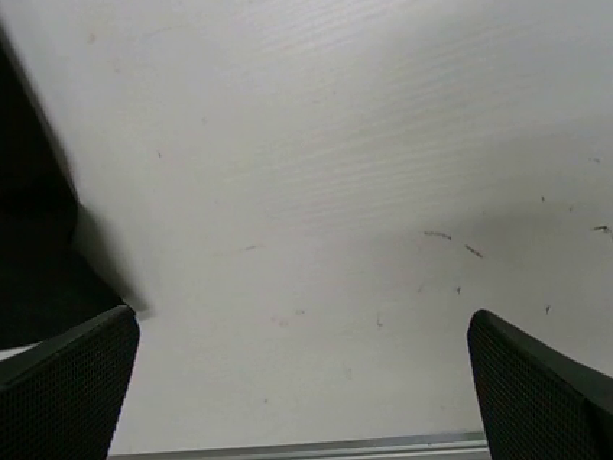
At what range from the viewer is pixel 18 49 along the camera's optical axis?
0.337m

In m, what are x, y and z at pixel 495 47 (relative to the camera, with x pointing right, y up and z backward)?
(0.090, 0.087, -0.271)

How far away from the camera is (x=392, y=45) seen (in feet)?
0.928

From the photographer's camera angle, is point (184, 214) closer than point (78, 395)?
No

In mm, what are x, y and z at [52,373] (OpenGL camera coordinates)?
(-47, -26, -104)

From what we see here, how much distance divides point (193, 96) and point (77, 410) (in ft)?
0.772

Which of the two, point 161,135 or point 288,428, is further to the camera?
point 288,428

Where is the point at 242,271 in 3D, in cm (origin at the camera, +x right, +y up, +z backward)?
(-4.0, -2.6, -35.8)

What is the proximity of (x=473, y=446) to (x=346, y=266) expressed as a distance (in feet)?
0.501

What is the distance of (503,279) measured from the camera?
1.038 feet

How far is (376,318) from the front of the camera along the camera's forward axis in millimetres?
347

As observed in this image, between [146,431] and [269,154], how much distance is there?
0.257 meters

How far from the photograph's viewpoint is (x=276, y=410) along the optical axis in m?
0.398

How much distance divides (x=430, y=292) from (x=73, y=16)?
10.04 inches

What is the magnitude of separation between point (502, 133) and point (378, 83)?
0.068 metres

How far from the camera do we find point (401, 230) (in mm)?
320

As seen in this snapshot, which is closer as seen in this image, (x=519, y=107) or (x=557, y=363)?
(x=557, y=363)

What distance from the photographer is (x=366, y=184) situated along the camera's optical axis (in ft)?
1.033

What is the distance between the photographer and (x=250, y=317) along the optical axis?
0.371m

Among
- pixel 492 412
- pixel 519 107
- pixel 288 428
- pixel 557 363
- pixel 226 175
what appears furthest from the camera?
pixel 288 428

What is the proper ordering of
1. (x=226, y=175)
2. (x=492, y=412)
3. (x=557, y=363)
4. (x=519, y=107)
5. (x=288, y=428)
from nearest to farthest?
(x=557, y=363) < (x=492, y=412) < (x=519, y=107) < (x=226, y=175) < (x=288, y=428)

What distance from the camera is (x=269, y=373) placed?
386 millimetres

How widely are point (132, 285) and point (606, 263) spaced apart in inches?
11.57
